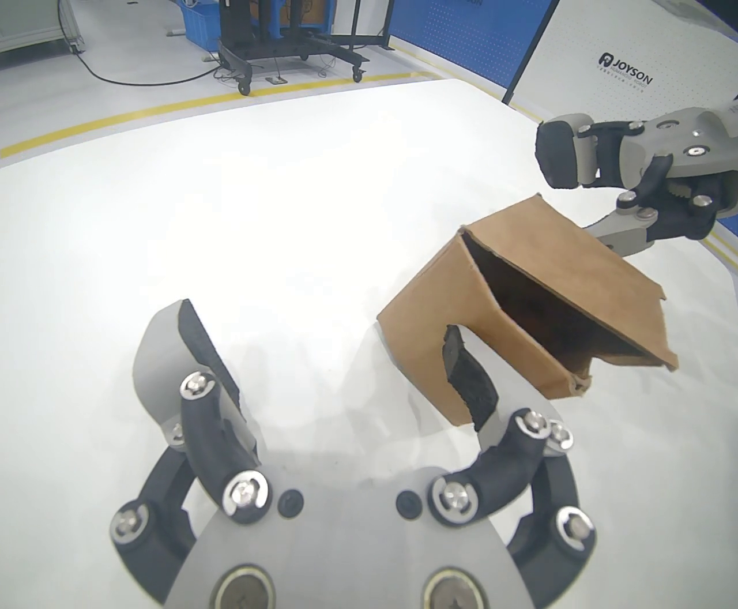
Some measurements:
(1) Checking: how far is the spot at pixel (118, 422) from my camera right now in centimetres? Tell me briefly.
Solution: I'd estimate 11.9 centimetres.
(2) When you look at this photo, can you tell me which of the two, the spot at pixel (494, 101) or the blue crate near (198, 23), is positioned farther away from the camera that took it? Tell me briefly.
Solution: the blue crate near (198, 23)
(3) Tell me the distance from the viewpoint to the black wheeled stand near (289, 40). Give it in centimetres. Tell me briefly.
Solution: Close to 189.0 centimetres.
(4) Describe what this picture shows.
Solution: An open gripper reaches over a white surface toward a partly open brown cardboard box, with a second gripper on the right and a wheeled stand, a blue crate and wall panels in the background.
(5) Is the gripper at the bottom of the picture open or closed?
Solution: It is open.
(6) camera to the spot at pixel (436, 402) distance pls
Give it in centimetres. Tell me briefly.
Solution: The camera is 15.3 centimetres from the spot at pixel (436, 402).
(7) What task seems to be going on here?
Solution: Two robot grippers seem to be handling a cardboard box, perhaps to open or close its flap.
